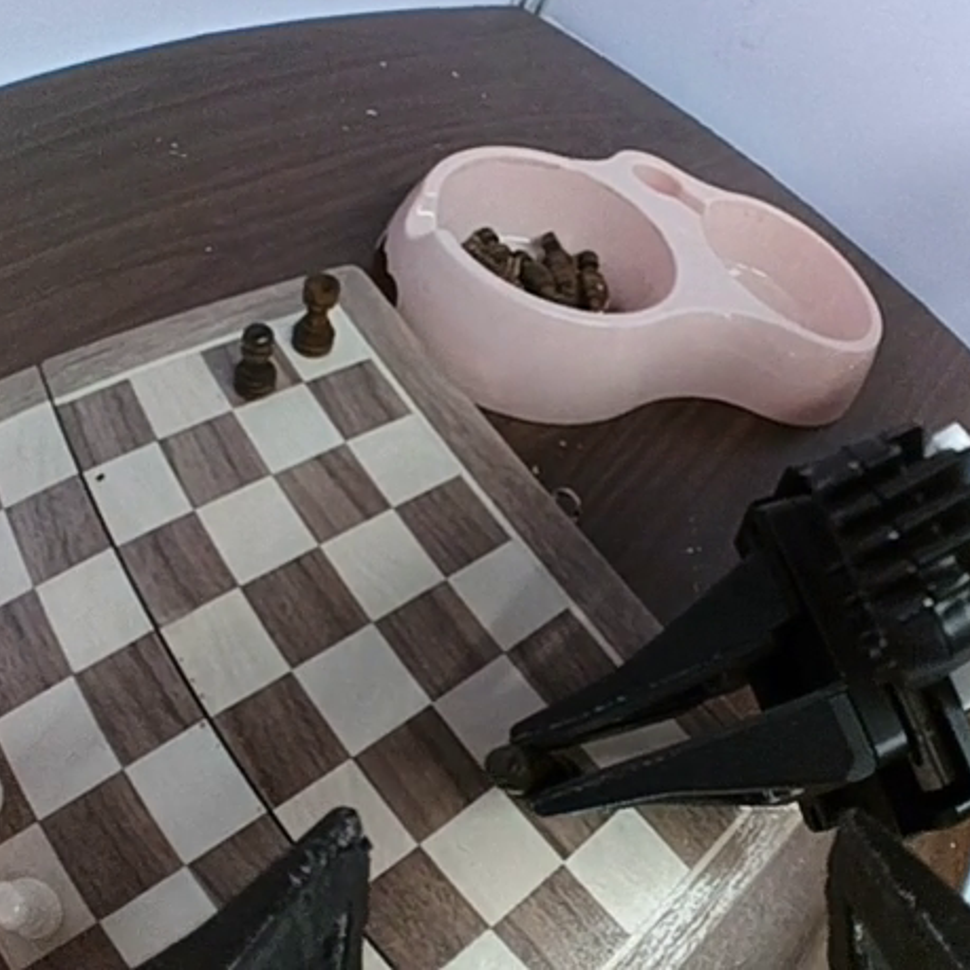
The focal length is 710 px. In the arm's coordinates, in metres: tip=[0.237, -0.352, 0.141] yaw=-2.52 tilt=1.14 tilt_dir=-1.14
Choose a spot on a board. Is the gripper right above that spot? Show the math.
Board: pixel (220, 620)
Where the gripper would land: (454, 902)
Gap right in the image ≈ -0.079 m
Gap up in the image ≈ 0.068 m
Image right, in the arm's axes = (cos(yaw), sin(yaw)) = (cos(-2.52), sin(-2.52)) = (-0.813, -0.582)
Image up, in the arm's axes = (-sin(yaw), cos(yaw)) = (0.582, -0.813)
Move = gap right × image right + gap up × image up = -0.079 × (-0.813, -0.582) + 0.068 × (0.582, -0.813) = (0.104, -0.009) m
Goal = tip + move = (0.237, -0.352) + (0.104, -0.009) = (0.341, -0.361) m
Length of the move = √(0.104² + (-0.009)²) = 0.104 m
Lined up (within 0.02 m)? 0.104 ≥ 0.02, so no
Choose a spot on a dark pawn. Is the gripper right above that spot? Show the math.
Dark pawn: pixel (313, 334)
Where the gripper would land: (454, 902)
Gap right in the image ≈ -0.081 m
Gap up in the image ≈ 0.181 m
Image right, in the arm's axes = (cos(yaw), sin(yaw)) = (cos(-2.52), sin(-2.52)) = (-0.813, -0.582)
Image up, in the arm's axes = (-sin(yaw), cos(yaw)) = (0.582, -0.813)
Move = gap right × image right + gap up × image up = -0.081 × (-0.813, -0.582) + 0.181 × (0.582, -0.813) = (0.171, -0.100) m
Goal = tip + move = (0.237, -0.352) + (0.171, -0.100) = (0.408, -0.452) m
Length of the move = √(0.171² + (-0.100)²) = 0.198 m
Lined up (within 0.02 m)? 0.198 ≥ 0.02, so no
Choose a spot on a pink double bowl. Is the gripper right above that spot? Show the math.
Pink double bowl: pixel (740, 309)
Where the gripper would land: (454, 902)
Gap right in the image ≈ 0.103 m
Gap up in the image ≈ 0.264 m
Image right, in the arm's axes = (cos(yaw), sin(yaw)) = (cos(-2.52), sin(-2.52)) = (-0.813, -0.582)
Image up, in the arm's axes = (-sin(yaw), cos(yaw)) = (0.582, -0.813)
Move = gap right × image right + gap up × image up = 0.103 × (-0.813, -0.582) + 0.264 × (0.582, -0.813) = (0.070, -0.275) m
Goal = tip + move = (0.237, -0.352) + (0.070, -0.275) = (0.307, -0.627) m
Length of the move = √(0.070² + (-0.275)²) = 0.284 m
Lined up (within 0.02 m)? 0.284 ≥ 0.02, so no
